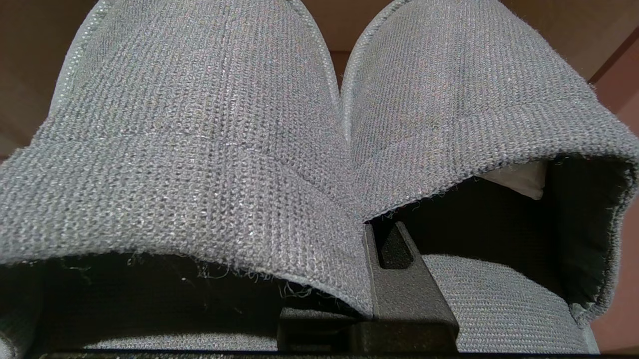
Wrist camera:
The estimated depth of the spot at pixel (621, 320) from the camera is 57 cm.
